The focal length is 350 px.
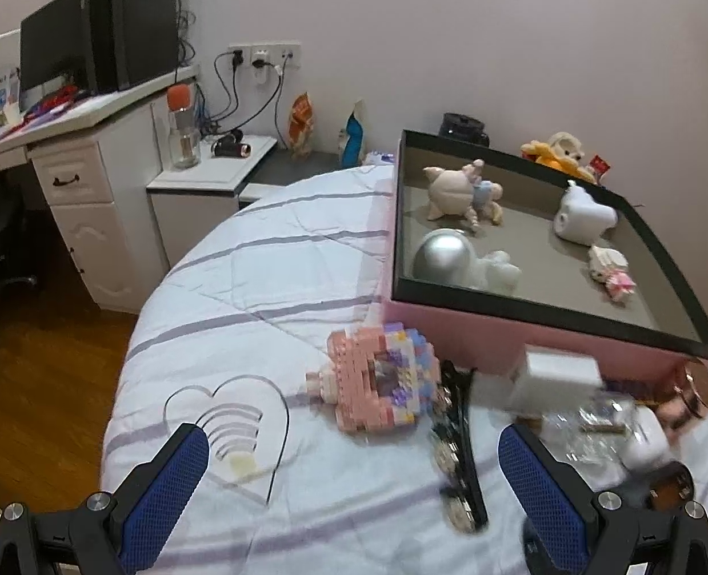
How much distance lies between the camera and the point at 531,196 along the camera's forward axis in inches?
13.52

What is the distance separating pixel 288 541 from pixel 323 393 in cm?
7.2

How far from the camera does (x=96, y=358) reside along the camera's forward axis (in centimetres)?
93.1

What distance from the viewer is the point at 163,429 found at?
146 millimetres

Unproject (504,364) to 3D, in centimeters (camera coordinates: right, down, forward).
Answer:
(8.7, 4.2, 18.6)

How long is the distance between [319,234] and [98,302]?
118.7 centimetres

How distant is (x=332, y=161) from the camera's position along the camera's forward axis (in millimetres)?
1092

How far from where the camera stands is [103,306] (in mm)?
1058

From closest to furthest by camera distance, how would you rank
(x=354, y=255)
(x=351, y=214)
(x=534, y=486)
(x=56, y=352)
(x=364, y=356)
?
(x=534, y=486) → (x=364, y=356) → (x=354, y=255) → (x=351, y=214) → (x=56, y=352)

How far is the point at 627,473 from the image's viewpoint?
0.15m

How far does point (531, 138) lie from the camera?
1.01 meters

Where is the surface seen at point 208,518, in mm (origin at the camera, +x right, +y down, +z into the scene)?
(-64, 99, 119)

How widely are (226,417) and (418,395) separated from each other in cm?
9.4

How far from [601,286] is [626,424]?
167 mm

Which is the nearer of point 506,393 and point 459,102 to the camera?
point 506,393

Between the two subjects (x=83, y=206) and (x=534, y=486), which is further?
(x=83, y=206)

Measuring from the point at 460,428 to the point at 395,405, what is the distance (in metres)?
0.04

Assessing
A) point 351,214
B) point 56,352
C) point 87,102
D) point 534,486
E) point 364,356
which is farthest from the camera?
point 56,352

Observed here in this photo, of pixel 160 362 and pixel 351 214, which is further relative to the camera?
pixel 351 214

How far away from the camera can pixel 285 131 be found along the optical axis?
112.4cm

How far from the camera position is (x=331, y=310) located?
216 mm

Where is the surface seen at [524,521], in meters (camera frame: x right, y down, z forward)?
(0.086, 0.112, 0.130)

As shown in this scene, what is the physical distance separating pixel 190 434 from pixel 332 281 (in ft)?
0.51
